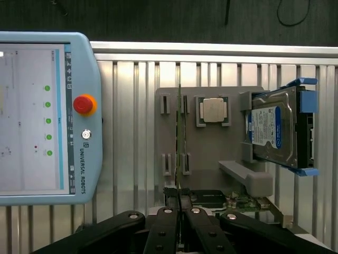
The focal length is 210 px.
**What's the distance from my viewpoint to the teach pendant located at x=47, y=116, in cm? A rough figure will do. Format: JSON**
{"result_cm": 36}

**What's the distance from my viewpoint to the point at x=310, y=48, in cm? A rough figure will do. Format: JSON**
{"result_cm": 41}

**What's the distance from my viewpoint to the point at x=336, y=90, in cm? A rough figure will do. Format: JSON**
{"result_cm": 42}

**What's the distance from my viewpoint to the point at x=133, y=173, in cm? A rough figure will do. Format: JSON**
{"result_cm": 40}

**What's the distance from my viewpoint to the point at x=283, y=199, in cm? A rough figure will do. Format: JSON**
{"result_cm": 41}

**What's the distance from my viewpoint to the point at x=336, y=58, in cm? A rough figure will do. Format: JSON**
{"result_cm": 41}

